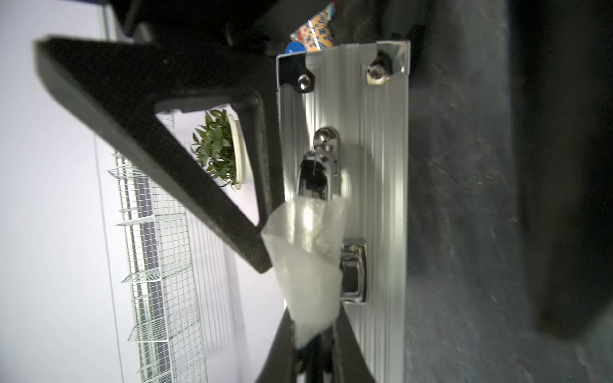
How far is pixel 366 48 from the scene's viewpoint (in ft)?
0.357

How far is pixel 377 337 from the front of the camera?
4.69 inches

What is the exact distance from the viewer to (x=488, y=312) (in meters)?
0.188

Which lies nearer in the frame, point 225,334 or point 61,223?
point 61,223

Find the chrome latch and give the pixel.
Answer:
(318, 172)

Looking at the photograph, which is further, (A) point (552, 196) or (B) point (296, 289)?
(A) point (552, 196)

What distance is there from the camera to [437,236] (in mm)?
222

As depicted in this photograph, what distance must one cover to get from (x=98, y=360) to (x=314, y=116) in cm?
72.4

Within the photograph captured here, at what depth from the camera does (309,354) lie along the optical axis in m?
0.072

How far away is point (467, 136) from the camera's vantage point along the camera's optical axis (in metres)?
0.185

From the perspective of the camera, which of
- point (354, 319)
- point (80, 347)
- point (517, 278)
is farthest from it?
point (80, 347)

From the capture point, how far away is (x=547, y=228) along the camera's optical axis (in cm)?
14.8

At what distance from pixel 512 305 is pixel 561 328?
26 mm

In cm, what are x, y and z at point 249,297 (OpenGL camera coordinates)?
(-17.7, -30.2, -63.5)

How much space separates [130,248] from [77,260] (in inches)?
4.00

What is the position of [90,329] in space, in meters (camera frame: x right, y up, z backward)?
(-0.496, -0.298, -0.485)

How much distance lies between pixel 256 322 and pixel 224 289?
133 millimetres

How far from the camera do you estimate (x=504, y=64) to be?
0.157 metres
